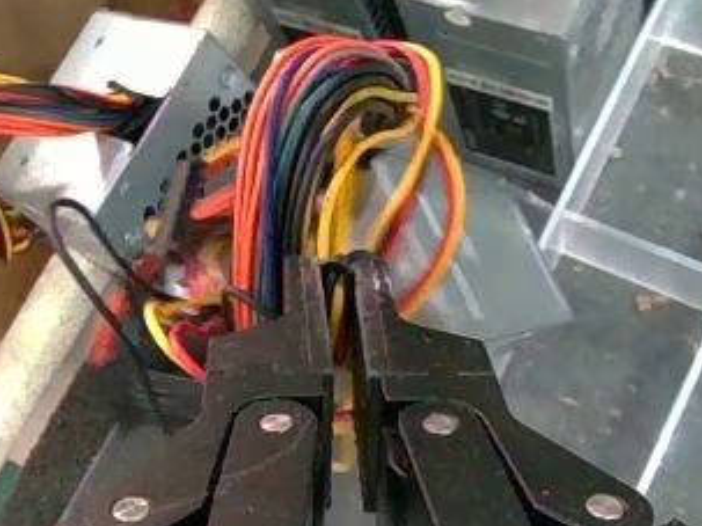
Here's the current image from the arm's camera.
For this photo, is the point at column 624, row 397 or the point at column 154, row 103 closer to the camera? point at column 154, row 103
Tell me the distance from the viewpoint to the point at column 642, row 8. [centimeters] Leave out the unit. 47.8
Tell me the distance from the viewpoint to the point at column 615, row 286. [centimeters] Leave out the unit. 46.6
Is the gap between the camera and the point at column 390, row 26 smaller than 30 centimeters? no
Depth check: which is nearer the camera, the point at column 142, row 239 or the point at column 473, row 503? point at column 473, row 503
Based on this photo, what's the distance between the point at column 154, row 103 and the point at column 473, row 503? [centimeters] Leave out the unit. 28.7
